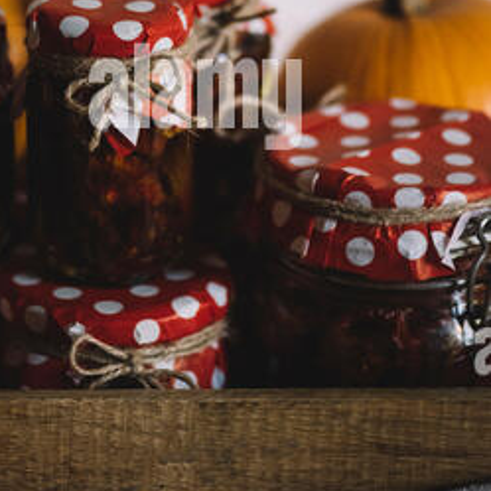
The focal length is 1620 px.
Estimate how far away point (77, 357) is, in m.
0.643
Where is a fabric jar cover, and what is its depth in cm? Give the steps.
Pixel: (107, 320)
Edge pixels: (2, 324), (225, 316)
Size in the image = sqrt((225 - 2)^2 + (324 - 316)^2) = 223 px
True size ≈ 8.9 cm
Depth = focal length * true size / size in the image = 1620 * 8.9 / 223 = 64.7 cm
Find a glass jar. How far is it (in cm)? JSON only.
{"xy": [217, 36], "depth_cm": 69.7}
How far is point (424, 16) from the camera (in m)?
0.852
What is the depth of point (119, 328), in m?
0.636
